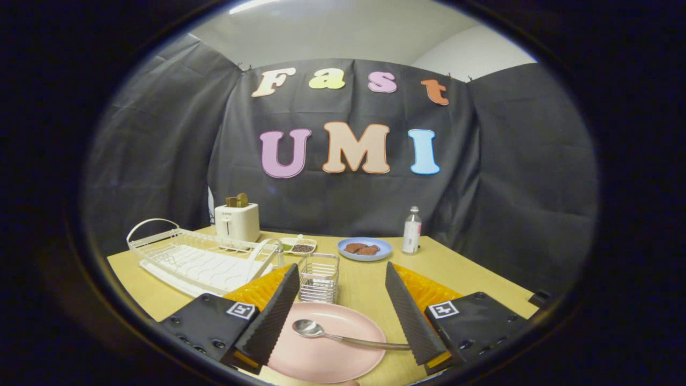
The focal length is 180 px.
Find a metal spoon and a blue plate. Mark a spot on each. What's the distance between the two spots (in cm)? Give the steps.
Metal spoon: at (306, 326), depth: about 20.2 cm
Blue plate: at (365, 240), depth: about 73.4 cm
Offset in the image plane: about 14.7 cm
Depth offset = 73.4 - 20.2 = 53.2 cm
Total distance = sqrt(offset in the image plane^2 + depth offset^2) = sqrt(14.7^2 + 53.2^2) = 55.2 cm
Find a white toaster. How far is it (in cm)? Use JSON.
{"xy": [237, 220], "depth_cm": 47.0}
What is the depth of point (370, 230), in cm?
94.0
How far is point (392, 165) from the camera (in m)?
0.933
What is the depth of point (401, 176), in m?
0.938
